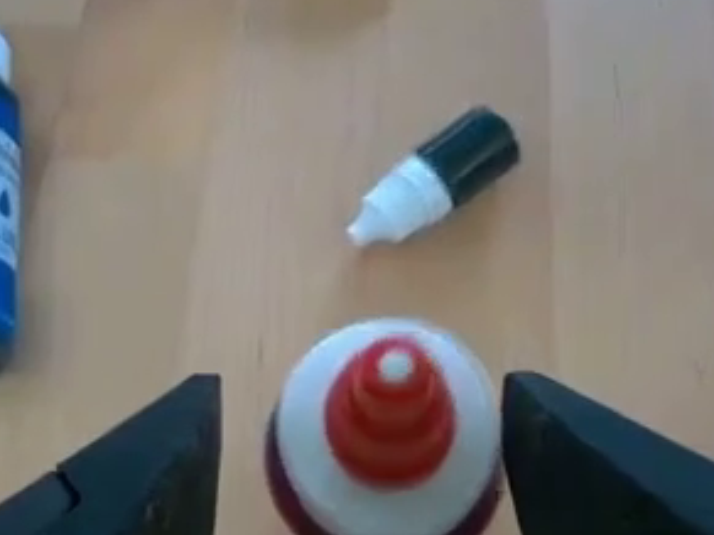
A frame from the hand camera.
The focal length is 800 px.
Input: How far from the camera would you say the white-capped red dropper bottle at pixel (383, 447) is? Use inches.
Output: 3.6 inches
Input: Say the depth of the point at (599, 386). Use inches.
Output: 7.8 inches
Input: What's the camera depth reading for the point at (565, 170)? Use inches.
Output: 8.8 inches
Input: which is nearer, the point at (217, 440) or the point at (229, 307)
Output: The point at (217, 440)
